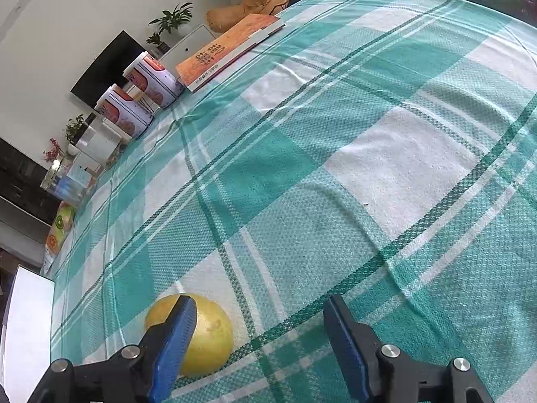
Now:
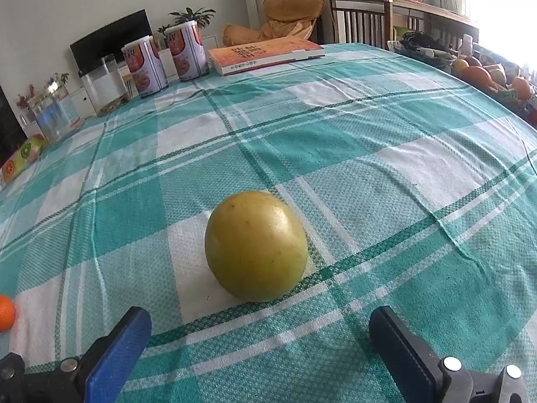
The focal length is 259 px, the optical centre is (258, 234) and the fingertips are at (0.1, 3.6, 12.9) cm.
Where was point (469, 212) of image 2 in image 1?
[443, 230]
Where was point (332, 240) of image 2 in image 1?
[265, 305]
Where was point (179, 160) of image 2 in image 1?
[159, 222]
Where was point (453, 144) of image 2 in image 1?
[433, 105]
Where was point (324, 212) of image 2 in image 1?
[261, 271]
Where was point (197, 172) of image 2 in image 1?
[170, 235]
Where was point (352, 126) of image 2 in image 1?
[302, 128]
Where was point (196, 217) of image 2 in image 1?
[171, 287]
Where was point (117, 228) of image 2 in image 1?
[128, 301]
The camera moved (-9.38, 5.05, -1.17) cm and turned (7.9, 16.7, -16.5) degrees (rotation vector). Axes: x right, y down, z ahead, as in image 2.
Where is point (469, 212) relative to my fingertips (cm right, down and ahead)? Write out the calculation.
Match in image 1: (443, 230)
Lens distortion: too large to triangulate
Estimated depth ≈ 13.6 cm
Right of the camera ≈ 14.7 cm
Down from the camera ≈ -1.5 cm
From the fingertips = (right, down, depth) − fingertips = (14.7, -1.5, 13.6) − (0.1, 3.6, 12.9) = (14.6, -5.1, 0.7) cm
Is that point where the fingertips would close? no
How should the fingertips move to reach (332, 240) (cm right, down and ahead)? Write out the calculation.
Match in image 1: (265, 305)
Lens distortion: small
Corrected for the turn = (265, 305) rotated by (-7.9, -16.7, 16.5) degrees = (159, 337)
Parallax in x = 159 − 332 = -173 px
Pixels from centre = 159 − 258 = -99 px
Depth = (focal length × move right − pixels from centre × move ahead) / parallax = (259 × (-9.38) − (-99) × (-1.17)) / (-173) = (-2429.42 − 115.83) / (-173) = -2545.25 / (-173) = 14.7 cm
Right of the camera = (x − centre x) × depth / focal length = (332 − 258) × 14.7 / 259 = 4.2 cm
Down from the camera = (y − centre y) × depth / focal length = (240 − 234) × 14.7 / 259 = 0.3 cm
From the fingertips = (right, down, depth) − fingertips = (4.2, 0.3, 14.7) − (0.1, 3.6, 12.9) = (4.1, -3.3, 1.8) cm
Is that point where the fingertips would close? no
